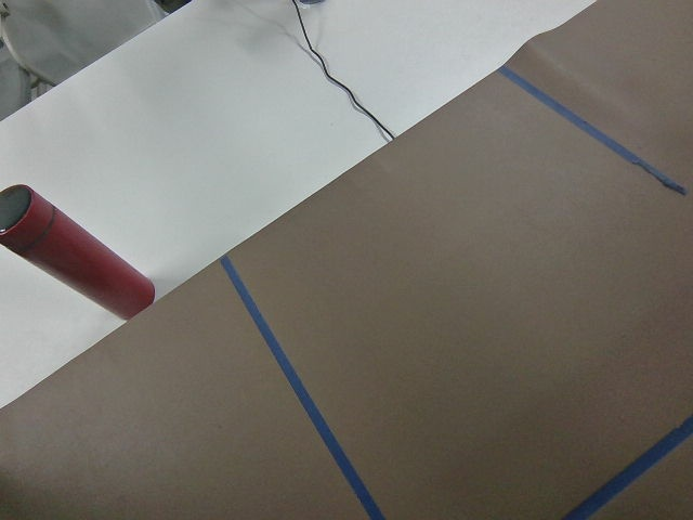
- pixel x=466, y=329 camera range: 464 millimetres
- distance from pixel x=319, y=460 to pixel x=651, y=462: 262 millimetres
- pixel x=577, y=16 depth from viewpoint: 616 millimetres
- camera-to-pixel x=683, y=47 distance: 558 millimetres
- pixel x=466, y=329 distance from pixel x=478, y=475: 124 millimetres
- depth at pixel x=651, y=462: 381 millimetres
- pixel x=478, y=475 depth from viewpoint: 405 millimetres
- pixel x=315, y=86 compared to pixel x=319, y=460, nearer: Pixel x=319, y=460
